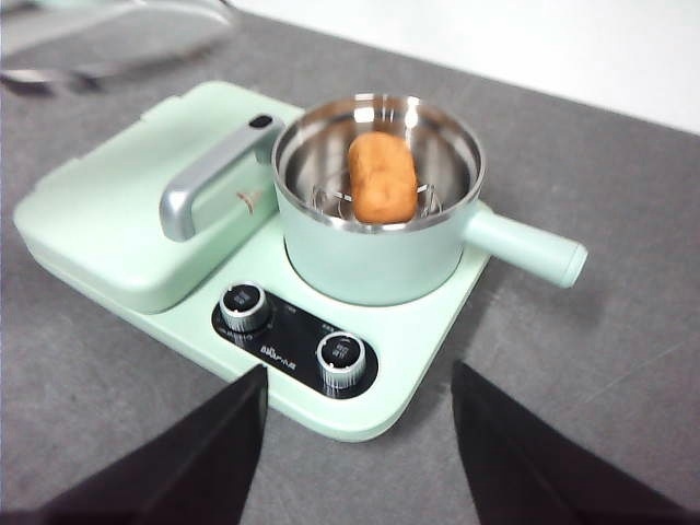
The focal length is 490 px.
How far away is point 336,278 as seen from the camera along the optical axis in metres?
0.365

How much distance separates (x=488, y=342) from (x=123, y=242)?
1.007 ft

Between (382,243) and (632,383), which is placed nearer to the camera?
(382,243)

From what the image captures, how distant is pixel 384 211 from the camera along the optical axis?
356 millimetres

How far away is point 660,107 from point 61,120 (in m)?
0.777

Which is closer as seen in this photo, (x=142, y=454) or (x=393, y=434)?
(x=142, y=454)

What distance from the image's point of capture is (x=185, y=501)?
0.252ft

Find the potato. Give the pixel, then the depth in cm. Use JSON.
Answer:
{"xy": [382, 177], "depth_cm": 35.6}

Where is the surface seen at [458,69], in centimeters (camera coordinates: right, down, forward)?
(15.0, -28.7, 74.1)

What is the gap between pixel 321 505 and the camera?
33.8 centimetres

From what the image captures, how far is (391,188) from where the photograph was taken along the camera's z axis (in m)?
0.355

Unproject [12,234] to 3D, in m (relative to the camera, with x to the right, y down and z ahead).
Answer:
(-0.354, -0.027, 0.506)

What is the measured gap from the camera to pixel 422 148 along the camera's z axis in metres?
0.407

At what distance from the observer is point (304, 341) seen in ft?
1.173

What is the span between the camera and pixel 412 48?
2.530 feet

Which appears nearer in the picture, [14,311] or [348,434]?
[348,434]

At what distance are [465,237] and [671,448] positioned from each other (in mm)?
219
